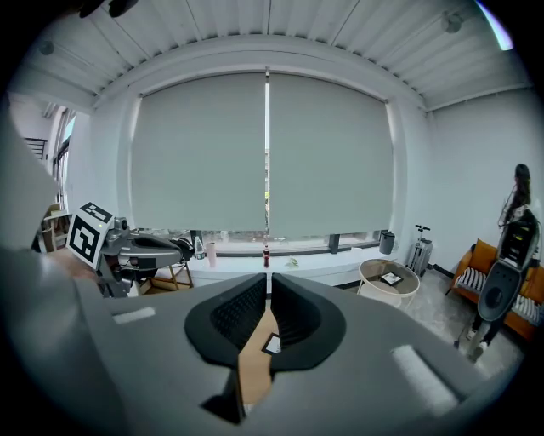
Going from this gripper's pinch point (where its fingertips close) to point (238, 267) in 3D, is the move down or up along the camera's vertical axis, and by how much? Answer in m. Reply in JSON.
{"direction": "down", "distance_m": 0.506}

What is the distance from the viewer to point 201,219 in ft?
4.196

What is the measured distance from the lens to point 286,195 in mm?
1294

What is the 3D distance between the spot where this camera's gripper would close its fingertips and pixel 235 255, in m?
1.490

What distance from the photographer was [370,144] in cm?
125.1

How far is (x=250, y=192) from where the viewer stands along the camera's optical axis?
4.162 feet

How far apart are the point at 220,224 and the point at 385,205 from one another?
2.104 metres

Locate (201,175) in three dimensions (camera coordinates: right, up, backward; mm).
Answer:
(-711, 394, -1203)

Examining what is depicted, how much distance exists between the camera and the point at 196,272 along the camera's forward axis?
3.799ft

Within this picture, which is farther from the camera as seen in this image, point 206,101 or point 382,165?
point 382,165

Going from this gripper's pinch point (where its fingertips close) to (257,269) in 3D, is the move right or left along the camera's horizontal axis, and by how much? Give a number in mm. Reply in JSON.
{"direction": "left", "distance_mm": 125}

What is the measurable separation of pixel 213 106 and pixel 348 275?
96.14 inches

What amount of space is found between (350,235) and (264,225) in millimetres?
1279

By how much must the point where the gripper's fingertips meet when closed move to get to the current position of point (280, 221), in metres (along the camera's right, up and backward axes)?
(0.103, -0.027, -1.229)

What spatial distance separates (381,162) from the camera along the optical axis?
1298 mm

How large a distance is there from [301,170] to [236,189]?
684 mm

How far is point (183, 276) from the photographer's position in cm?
116.3

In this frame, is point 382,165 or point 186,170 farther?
point 382,165

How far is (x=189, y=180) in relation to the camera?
119.9 cm

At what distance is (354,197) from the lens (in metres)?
1.349

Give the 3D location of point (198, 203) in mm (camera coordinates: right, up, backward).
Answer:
(-765, 107, -1249)

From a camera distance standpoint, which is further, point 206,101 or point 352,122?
point 352,122

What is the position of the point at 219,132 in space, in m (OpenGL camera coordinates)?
(-0.525, 0.838, -1.138)

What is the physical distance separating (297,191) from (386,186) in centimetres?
128.4

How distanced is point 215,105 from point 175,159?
0.734m
